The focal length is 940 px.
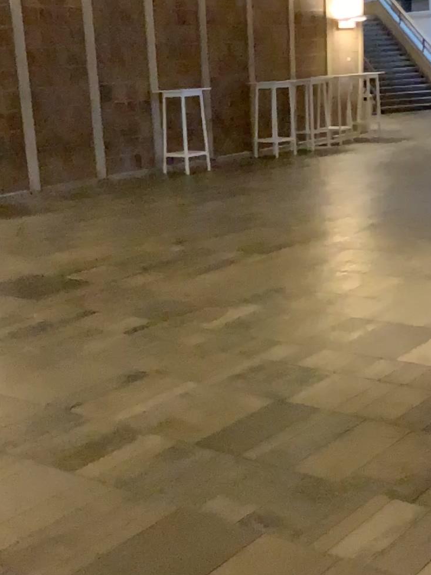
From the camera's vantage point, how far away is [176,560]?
293cm

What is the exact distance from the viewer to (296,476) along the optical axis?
137 inches

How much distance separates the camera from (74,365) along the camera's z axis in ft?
15.9

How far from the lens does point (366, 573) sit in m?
2.79

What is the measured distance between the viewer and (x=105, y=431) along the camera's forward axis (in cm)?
398

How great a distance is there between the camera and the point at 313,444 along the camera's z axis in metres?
3.75

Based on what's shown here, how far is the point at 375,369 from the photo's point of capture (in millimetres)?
4596
